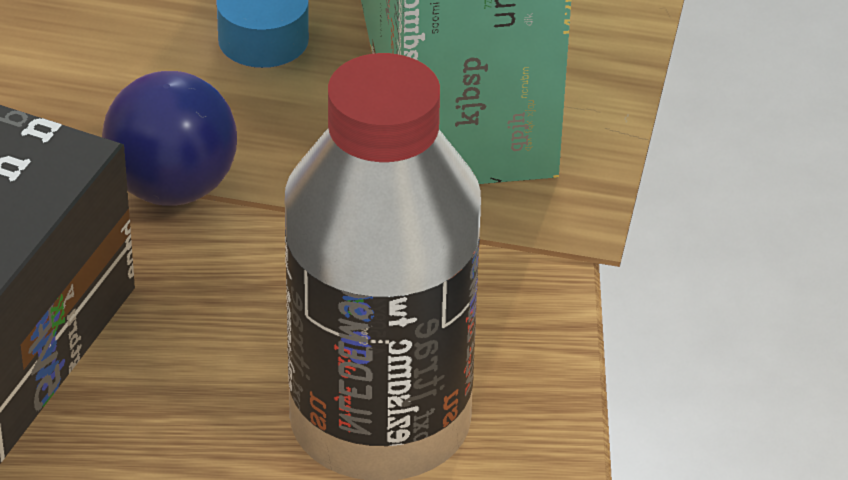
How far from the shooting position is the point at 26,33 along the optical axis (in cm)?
93.0

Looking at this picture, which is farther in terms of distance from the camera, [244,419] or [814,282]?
[814,282]

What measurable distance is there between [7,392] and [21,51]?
183 mm

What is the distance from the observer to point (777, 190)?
2010mm

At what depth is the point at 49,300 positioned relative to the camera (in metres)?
0.784

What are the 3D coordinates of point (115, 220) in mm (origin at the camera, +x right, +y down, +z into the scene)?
(-93, -6, 811)

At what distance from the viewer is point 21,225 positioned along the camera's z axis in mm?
773

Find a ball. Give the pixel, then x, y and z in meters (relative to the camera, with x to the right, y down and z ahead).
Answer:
(172, 136), at (-0.078, -0.032, 0.837)

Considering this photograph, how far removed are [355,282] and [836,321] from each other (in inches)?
47.99

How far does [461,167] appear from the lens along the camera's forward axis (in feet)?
2.426

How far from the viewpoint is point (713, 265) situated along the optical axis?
1.949 metres

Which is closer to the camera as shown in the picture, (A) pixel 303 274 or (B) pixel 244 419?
(A) pixel 303 274

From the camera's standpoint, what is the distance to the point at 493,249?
0.858 metres

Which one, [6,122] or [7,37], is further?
[7,37]

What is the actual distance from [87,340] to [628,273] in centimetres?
115.0

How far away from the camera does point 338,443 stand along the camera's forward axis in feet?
2.554

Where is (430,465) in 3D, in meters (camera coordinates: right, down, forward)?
(0.002, 0.066, 0.787)

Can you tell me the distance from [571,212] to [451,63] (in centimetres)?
6.7
